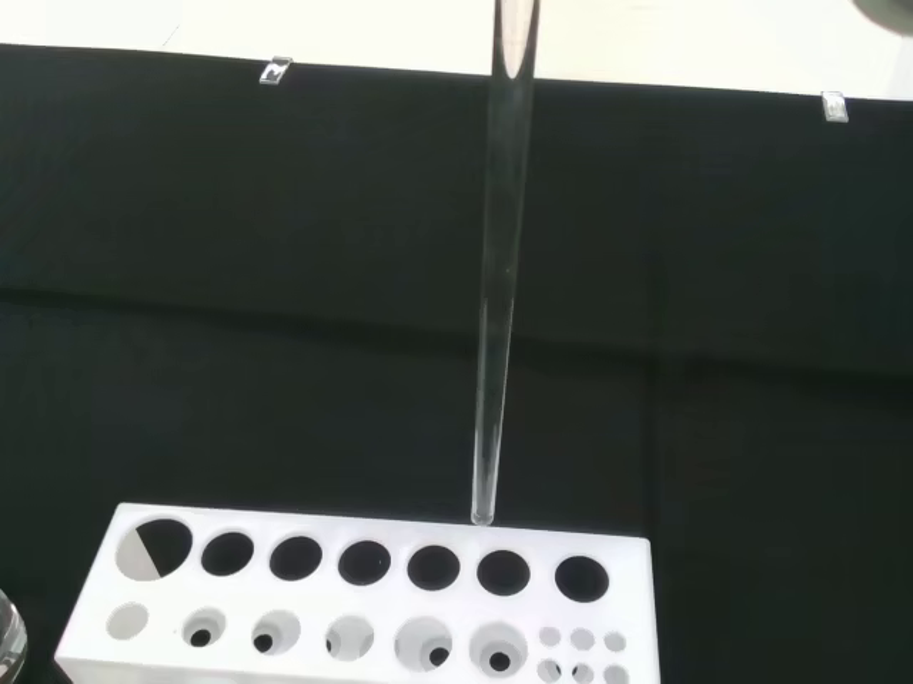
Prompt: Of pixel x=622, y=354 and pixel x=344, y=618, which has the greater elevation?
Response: pixel x=344, y=618

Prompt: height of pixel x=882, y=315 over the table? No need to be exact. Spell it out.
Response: zero centimetres

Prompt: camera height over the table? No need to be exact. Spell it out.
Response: forty-one centimetres

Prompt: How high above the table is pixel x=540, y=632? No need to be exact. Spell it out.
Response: nine centimetres

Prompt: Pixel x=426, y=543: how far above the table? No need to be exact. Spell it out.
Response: nine centimetres

